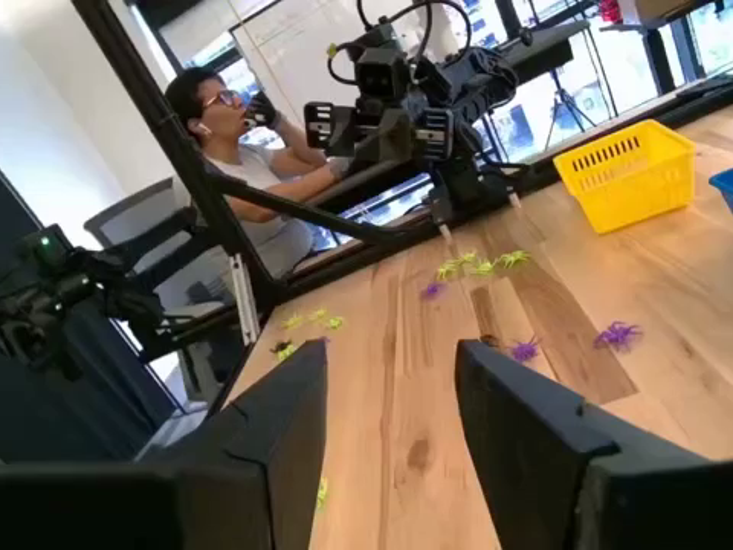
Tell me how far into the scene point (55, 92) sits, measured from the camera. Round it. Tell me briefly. About 97 inches from the camera.
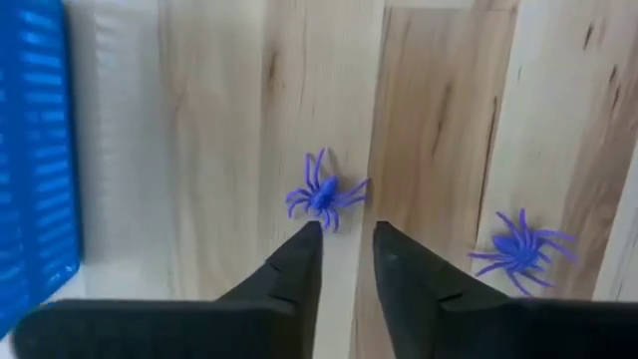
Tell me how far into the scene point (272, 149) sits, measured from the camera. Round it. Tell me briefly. About 5 inches from the camera.
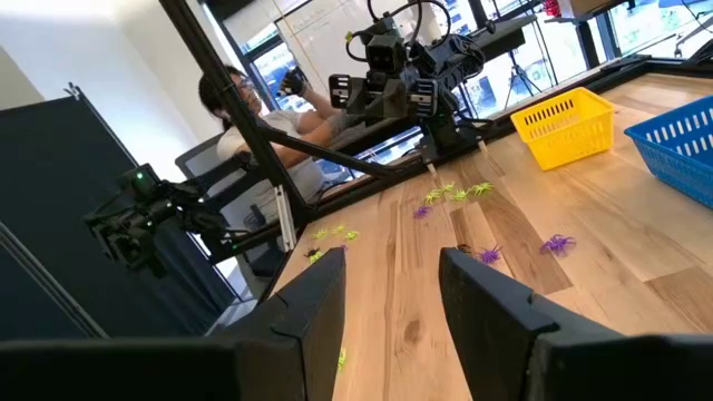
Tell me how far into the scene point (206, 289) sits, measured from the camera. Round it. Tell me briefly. About 92 inches from the camera.
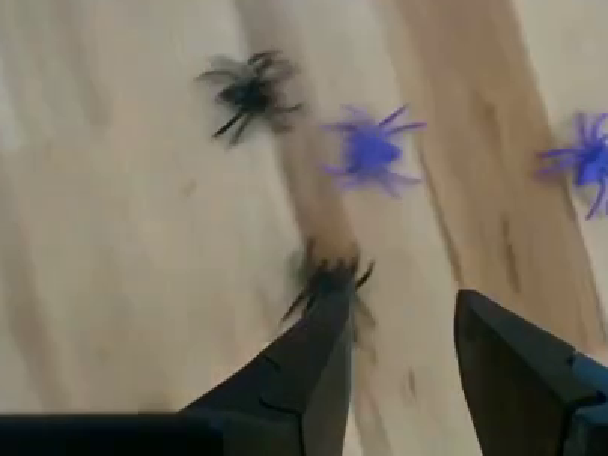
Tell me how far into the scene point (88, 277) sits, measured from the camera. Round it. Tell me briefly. About 7 inches from the camera.
